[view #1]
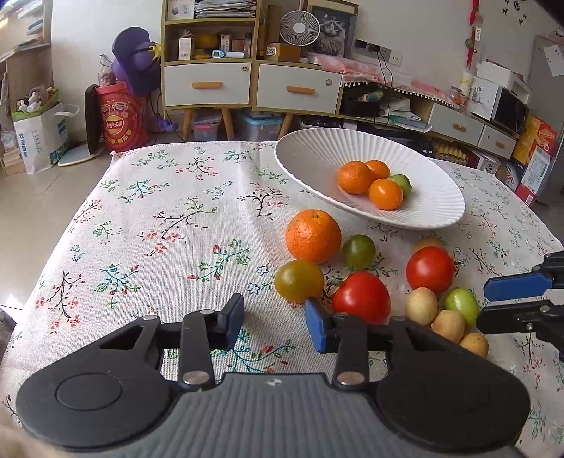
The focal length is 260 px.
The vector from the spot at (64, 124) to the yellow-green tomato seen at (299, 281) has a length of 150cm.
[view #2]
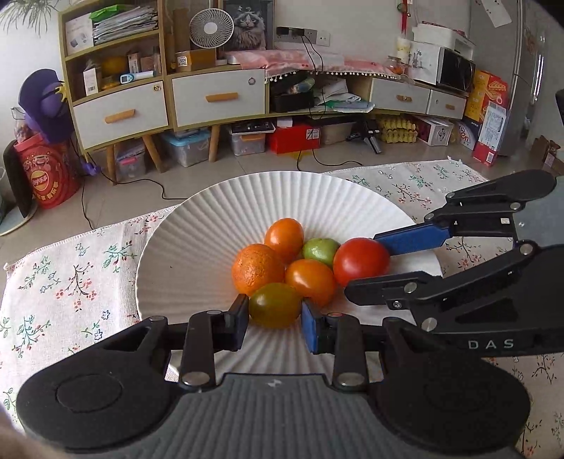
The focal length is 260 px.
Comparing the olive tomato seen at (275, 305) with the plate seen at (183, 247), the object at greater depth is the plate.
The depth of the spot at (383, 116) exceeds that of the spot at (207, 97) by 38cm.
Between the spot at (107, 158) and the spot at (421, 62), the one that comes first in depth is the spot at (107, 158).
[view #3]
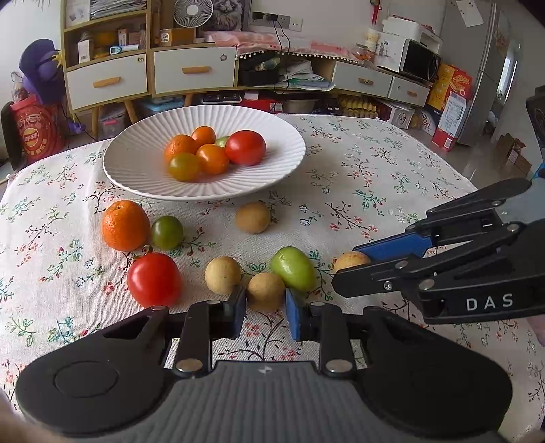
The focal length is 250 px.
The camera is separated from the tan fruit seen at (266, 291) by 15cm.
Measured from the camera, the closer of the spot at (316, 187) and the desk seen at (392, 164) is the spot at (316, 187).
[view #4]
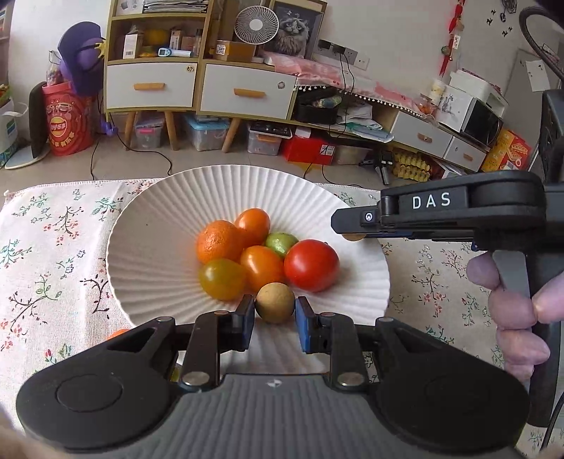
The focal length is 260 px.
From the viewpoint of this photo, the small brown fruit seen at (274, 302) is 15cm away.
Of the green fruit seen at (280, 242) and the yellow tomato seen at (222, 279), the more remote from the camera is the green fruit.
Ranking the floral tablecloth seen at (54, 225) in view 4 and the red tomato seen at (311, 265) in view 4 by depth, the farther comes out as the floral tablecloth.
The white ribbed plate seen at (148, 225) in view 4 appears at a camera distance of 19cm.
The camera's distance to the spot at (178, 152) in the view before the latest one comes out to 23cm.
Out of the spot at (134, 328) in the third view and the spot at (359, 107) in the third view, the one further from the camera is the spot at (359, 107) in the third view.
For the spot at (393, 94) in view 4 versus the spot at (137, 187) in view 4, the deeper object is the spot at (393, 94) in view 4.
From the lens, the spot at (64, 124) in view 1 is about 94cm away.
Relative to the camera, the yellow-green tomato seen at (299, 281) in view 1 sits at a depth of 15cm.
